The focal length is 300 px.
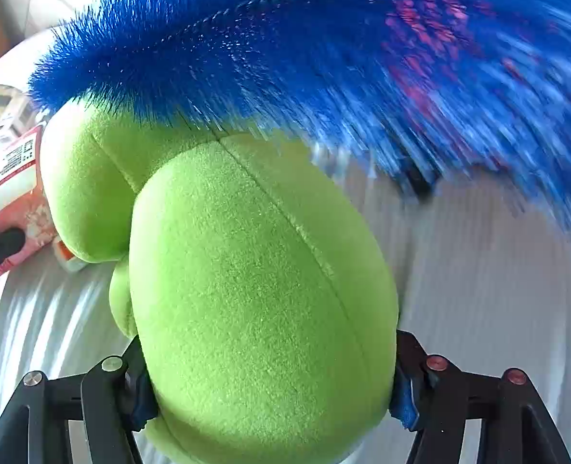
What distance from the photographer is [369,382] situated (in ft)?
0.234

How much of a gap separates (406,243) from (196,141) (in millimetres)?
153

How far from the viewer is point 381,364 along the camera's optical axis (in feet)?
0.245

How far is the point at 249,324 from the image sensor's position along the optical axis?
6.9 centimetres

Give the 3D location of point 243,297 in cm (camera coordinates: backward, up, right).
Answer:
(-7.0, -1.6, -1.0)

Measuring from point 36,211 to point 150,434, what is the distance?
13.9cm

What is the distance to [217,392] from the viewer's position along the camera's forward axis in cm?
6.6

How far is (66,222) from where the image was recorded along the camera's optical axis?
0.096m

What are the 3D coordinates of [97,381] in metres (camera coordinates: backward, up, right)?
(-0.063, -0.042, -0.052)

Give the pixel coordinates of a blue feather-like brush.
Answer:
(352, 21)

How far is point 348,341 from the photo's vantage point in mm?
70

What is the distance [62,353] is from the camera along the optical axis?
5.54 inches

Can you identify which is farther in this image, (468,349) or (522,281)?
(522,281)

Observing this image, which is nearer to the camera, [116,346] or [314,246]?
[314,246]

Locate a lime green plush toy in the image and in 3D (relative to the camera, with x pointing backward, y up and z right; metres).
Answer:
(251,296), at (-0.070, -0.016, -0.008)

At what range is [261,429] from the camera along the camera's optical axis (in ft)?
0.210

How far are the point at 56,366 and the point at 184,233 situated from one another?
0.531ft

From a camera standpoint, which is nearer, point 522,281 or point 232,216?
point 232,216

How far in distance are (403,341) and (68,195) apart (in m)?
0.134
